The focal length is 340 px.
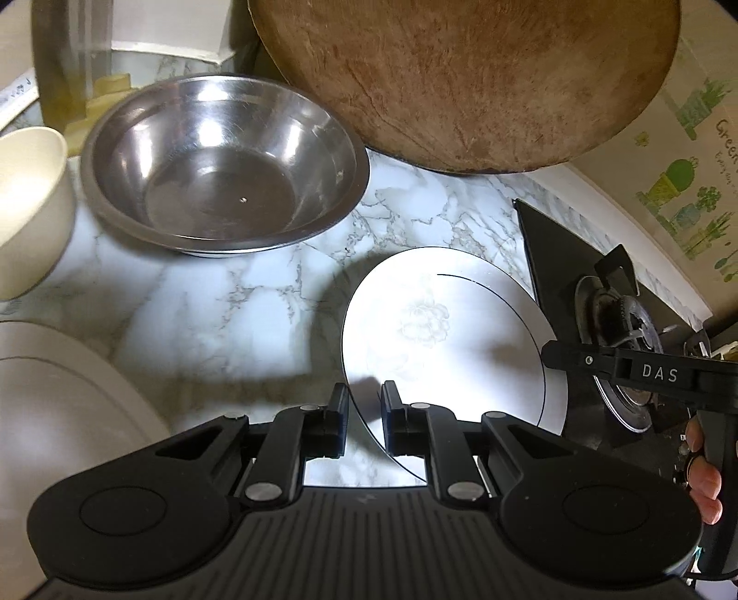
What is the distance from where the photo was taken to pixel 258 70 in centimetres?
29.8

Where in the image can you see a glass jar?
[69, 60]

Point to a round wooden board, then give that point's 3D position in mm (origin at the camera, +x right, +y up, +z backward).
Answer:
(461, 79), at (81, 193, -238)

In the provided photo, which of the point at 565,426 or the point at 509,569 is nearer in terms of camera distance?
the point at 509,569

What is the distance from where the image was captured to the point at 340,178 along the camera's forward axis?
0.707 feet

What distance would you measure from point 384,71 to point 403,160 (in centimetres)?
10.4

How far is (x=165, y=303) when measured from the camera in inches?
6.78

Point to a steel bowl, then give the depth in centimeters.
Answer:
(226,162), 23.6 centimeters

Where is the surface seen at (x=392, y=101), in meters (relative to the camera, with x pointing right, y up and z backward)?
(0.024, 0.182, -0.267)

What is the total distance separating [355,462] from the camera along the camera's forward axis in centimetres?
17.3

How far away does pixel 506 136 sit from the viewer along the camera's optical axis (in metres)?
0.284

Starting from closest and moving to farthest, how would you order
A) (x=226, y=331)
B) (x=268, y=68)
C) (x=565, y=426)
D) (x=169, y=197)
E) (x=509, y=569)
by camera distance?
(x=509, y=569) → (x=226, y=331) → (x=169, y=197) → (x=565, y=426) → (x=268, y=68)

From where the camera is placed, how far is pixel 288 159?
0.249m

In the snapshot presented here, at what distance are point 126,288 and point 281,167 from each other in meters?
0.149

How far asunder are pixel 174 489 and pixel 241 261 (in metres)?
0.169

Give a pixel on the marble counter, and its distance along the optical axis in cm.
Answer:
[194, 314], 17.7 cm

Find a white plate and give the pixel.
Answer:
(60, 416)

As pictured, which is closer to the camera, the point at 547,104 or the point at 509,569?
the point at 509,569

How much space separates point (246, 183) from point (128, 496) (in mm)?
229

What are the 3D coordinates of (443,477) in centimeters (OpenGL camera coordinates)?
(1.6, -3.5, -6.4)

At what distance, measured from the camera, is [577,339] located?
0.297 metres

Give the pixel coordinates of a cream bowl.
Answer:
[28,203]

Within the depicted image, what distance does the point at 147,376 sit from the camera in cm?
15.0
